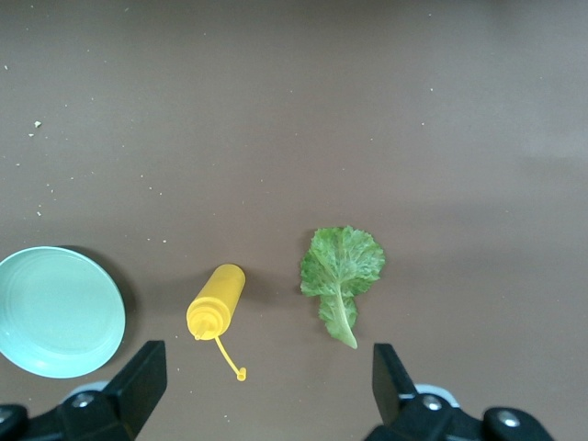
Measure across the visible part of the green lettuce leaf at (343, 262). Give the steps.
True span ≈ 13.9 cm
Edge pixels: (324, 320), (354, 229)
Span in pixels = sqrt((354 - 324)^2 + (320 - 229)^2) = 96 px
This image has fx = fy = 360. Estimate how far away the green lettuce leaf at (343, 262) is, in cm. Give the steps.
Depth = focal length * true span / span in pixels = 360 * 13.9 / 96 = 52.1 cm
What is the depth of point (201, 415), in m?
0.56
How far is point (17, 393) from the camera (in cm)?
54.8
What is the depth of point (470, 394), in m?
0.56
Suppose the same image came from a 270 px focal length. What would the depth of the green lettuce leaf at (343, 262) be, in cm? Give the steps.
Depth = focal length * true span / span in pixels = 270 * 13.9 / 96 = 39.1 cm
